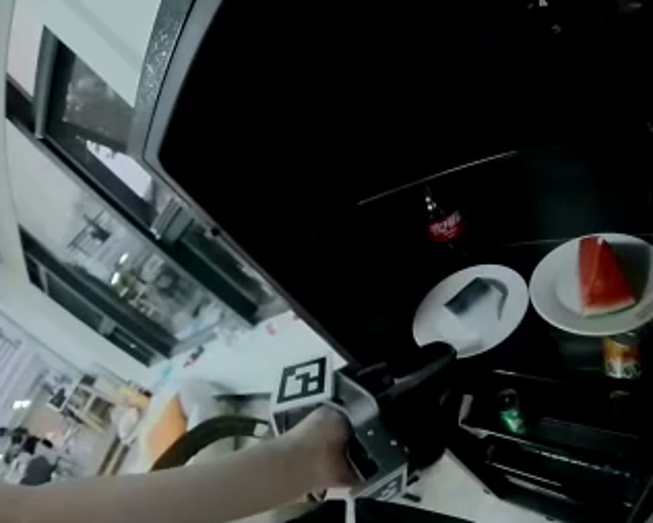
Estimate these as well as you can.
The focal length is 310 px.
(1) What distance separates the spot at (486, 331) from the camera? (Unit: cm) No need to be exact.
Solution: 32
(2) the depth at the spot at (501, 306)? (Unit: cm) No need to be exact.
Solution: 33
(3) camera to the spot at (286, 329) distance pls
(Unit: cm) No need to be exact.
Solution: 137
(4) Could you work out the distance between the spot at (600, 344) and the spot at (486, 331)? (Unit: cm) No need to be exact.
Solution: 21
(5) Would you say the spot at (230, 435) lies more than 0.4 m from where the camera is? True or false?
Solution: True
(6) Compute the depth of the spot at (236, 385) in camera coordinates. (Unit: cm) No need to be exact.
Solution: 187
